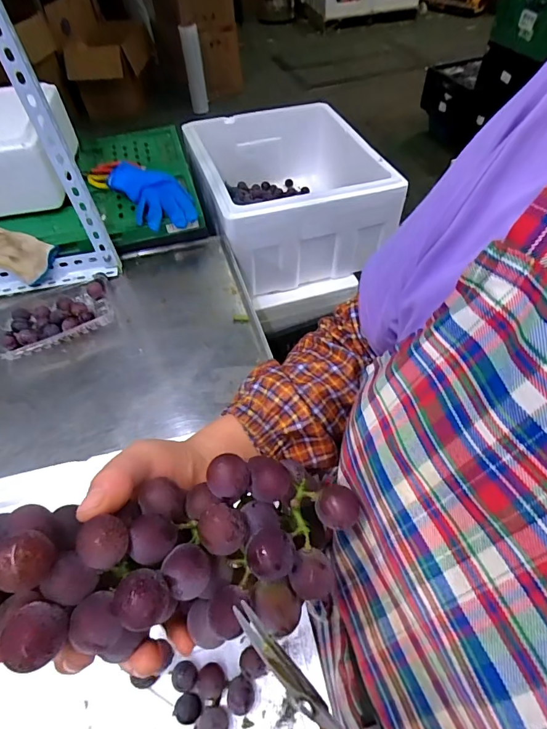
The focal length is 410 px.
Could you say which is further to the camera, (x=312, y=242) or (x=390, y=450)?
(x=312, y=242)

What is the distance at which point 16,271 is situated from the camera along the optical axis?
677 mm

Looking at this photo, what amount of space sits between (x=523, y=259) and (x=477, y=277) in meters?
0.019

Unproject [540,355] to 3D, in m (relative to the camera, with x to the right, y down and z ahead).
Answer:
(0.096, -0.003, 0.149)

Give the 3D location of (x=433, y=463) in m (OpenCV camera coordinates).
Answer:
(0.070, 0.044, 0.181)

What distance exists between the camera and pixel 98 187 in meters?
0.812

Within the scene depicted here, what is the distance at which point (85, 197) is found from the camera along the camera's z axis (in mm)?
635

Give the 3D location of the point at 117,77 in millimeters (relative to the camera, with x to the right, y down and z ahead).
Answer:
(-881, -1621, 2331)

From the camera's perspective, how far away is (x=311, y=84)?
7.966 feet

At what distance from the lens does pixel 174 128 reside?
92.7 centimetres

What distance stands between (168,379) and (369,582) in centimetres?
41.5

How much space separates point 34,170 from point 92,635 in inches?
29.30

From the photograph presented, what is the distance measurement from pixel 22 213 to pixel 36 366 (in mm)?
334

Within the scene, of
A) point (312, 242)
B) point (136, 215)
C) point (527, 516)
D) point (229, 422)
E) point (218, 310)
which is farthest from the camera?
point (312, 242)

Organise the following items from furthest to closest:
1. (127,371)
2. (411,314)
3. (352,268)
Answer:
(352,268) > (127,371) > (411,314)

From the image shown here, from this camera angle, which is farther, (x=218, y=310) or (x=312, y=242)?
(x=312, y=242)

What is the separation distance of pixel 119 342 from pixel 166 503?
0.459 meters

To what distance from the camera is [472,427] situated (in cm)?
16.7

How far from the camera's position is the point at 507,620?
15.8 cm

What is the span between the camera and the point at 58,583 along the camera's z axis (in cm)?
18.6

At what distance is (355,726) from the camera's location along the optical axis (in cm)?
26.7

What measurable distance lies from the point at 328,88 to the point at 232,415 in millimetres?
2616

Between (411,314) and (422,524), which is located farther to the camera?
(411,314)
